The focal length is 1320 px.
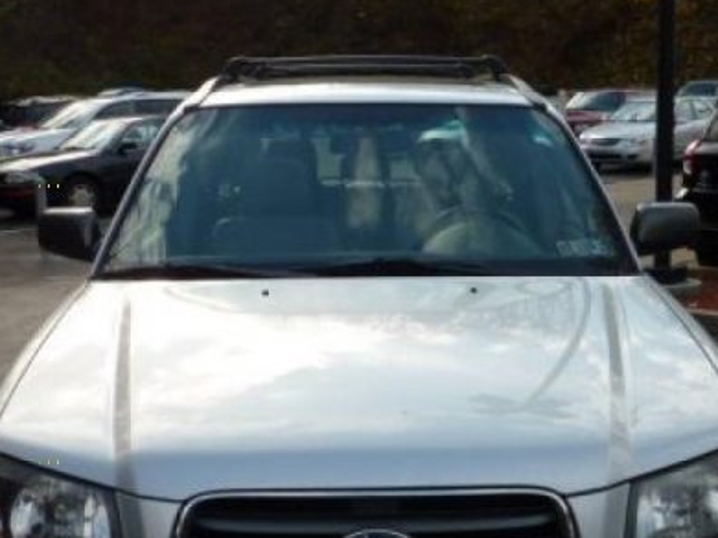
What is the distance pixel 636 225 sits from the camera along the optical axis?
15.2 feet

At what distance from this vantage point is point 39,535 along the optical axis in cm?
290

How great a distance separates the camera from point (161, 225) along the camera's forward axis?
433 cm

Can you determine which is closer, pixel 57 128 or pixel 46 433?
pixel 46 433

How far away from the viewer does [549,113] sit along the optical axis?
4788mm

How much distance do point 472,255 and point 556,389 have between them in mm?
1129

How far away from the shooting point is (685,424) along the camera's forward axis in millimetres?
2960

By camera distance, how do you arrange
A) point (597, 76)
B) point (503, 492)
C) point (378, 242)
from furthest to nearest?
point (597, 76), point (378, 242), point (503, 492)

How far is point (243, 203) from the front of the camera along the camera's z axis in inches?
171

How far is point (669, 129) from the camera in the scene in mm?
11283

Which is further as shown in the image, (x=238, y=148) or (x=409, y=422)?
(x=238, y=148)

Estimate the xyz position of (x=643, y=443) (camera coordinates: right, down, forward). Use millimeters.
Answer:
(629, 384, 2868)

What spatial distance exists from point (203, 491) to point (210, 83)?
106 inches

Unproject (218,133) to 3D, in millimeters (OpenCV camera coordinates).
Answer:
(-491, -470, 4667)

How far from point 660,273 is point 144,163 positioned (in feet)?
6.52

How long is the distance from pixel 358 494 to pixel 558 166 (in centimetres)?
211

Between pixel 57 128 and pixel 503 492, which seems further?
pixel 57 128

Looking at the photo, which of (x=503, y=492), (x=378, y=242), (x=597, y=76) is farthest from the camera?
(x=597, y=76)

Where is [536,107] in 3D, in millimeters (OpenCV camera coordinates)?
(639, -576, 4760)

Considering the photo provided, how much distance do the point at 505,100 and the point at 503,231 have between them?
685mm

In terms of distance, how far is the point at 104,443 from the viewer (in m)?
2.90

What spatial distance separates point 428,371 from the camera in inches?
122

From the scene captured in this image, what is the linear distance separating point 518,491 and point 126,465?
0.84m
